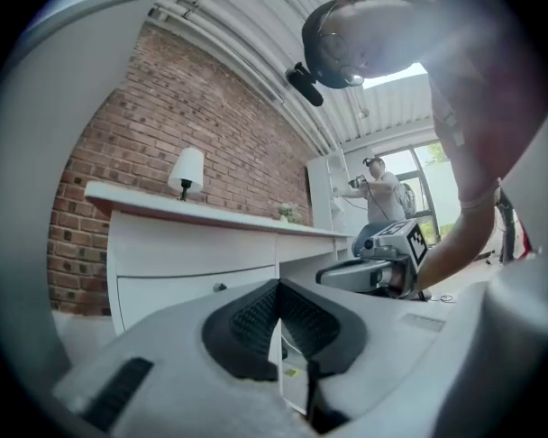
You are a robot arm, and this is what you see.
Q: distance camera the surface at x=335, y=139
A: The estimated depth of the surface at x=335, y=139 from the camera is 105.2 inches.
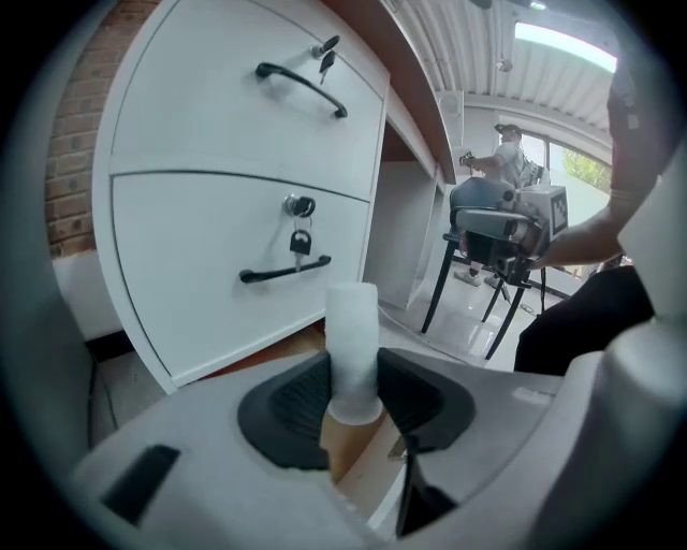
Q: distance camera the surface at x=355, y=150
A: The estimated depth of the surface at x=355, y=150 from the camera is 7.4 inches.
